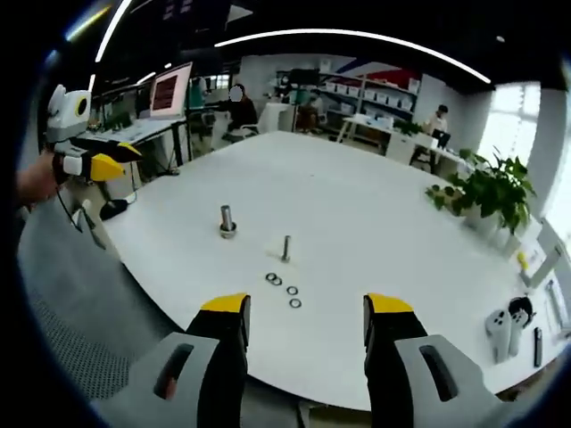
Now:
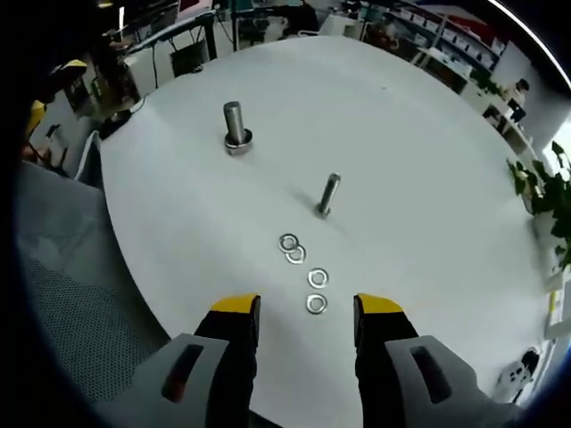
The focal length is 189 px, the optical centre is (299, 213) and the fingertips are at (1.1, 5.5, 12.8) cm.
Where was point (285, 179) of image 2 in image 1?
[261, 246]
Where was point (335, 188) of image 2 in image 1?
[290, 244]
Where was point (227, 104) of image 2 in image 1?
[222, 207]
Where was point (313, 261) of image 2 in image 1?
[287, 283]
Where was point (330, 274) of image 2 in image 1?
[300, 288]
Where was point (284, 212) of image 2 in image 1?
[263, 264]
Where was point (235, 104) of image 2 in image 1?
[227, 207]
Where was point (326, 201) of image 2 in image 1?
[286, 253]
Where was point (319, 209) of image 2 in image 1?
[283, 258]
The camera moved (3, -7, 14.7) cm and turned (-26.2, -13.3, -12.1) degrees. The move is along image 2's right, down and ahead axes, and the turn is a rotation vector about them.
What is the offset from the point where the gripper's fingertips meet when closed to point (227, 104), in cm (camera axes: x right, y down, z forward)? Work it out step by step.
Same point in image 1: (222, 207)
Lens distortion: too large to triangulate
Depth by eye ≈ 16.7 cm
Right of the camera ≈ -7.8 cm
Down from the camera ≈ -11.6 cm
Offset = (right, down, depth) - fingertips = (-7.8, -11.6, 16.7) - (1.1, 5.5, 12.8) = (-8.9, -17.1, 3.9) cm
Between the fingers? no
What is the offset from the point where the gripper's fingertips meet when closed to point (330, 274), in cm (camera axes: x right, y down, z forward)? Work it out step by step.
Same point in image 1: (300, 288)
Lens distortion: small
Without the rotation = (300, 288) rotated by (26.2, 13.3, 12.1) degrees = (337, 202)
Parallax in y = 202 - 274 = -72 px
Pixels from centre = 202 - 213 = -11 px
Depth = (focal length · move down - pixels from centre · move ahead) / parallax = (189 · (-7) - (-11) · 14.7) / (-72) = (-1323 - (-161.7)) / (-72) = -1161.3 / (-72) = 16.1 cm
Right of the camera ≈ 2.8 cm
Down from the camera ≈ 5.4 cm
Offset = (right, down, depth) - fingertips = (2.8, 5.4, 16.1) - (1.1, 5.5, 12.8) = (1.7, -0.1, 3.3) cm
Between the fingers? no
